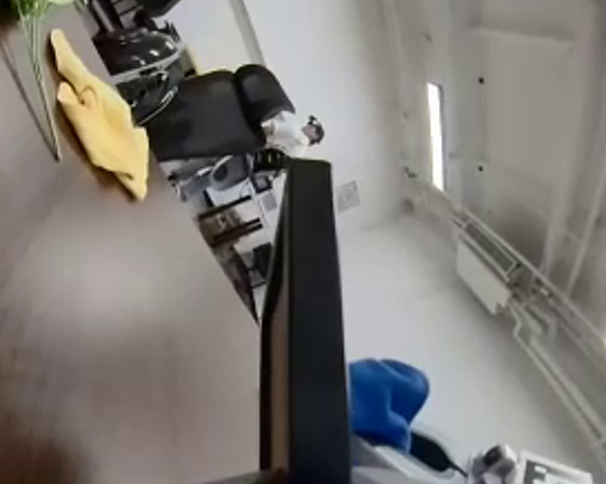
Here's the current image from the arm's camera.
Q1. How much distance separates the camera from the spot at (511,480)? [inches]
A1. 7.1

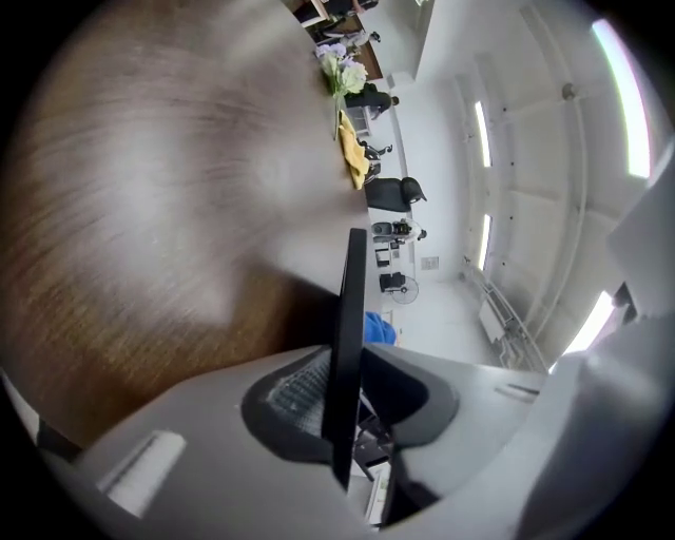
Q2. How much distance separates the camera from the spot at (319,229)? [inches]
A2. 8.0

